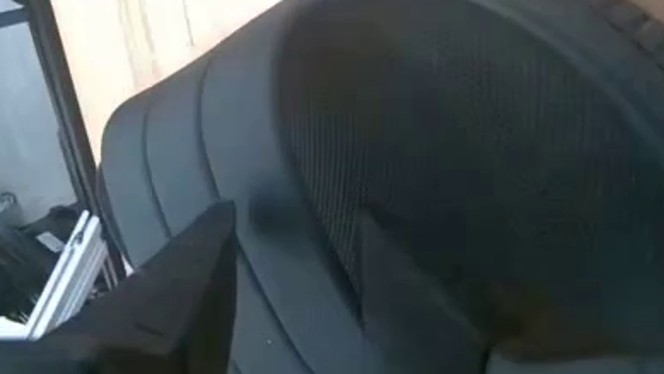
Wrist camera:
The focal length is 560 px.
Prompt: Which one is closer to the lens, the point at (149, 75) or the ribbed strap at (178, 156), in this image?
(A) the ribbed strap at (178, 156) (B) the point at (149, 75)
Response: (A)

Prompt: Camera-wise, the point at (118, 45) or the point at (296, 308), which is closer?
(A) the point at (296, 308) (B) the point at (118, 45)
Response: (A)

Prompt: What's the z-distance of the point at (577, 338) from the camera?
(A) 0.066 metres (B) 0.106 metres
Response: (A)

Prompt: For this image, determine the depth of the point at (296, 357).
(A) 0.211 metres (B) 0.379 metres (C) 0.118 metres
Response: (C)

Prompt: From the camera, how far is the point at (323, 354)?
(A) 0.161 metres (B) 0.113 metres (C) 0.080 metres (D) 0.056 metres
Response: (B)

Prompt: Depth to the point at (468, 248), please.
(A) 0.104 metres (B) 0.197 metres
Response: (A)

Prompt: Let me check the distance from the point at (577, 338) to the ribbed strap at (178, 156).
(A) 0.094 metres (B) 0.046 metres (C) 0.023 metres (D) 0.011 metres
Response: (A)

